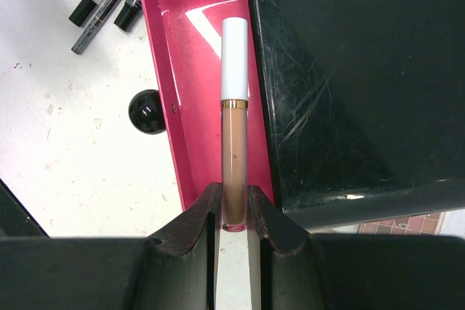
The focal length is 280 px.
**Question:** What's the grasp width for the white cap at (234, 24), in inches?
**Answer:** ~0.5 inches.

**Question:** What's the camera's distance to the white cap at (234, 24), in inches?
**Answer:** ~5.2 inches.

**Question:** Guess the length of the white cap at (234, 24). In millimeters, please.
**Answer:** ~38 millimeters.

